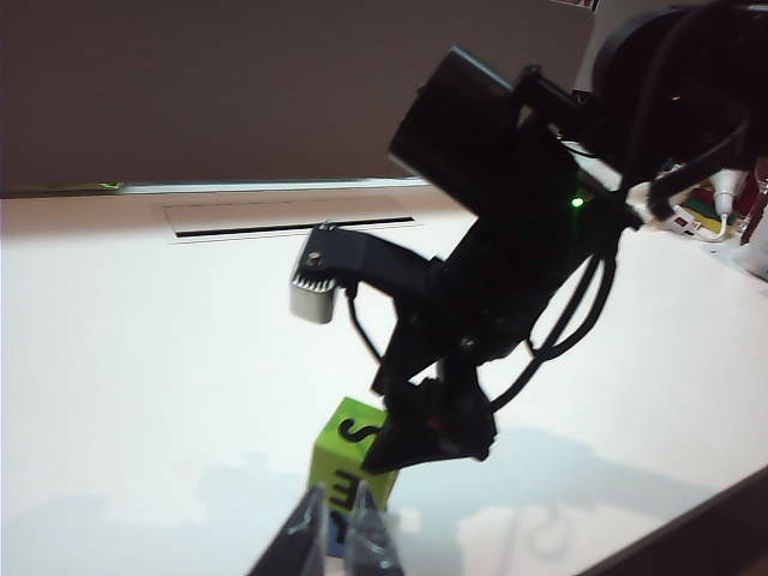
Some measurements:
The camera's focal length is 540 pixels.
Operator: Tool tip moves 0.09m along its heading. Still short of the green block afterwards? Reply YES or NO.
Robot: YES.
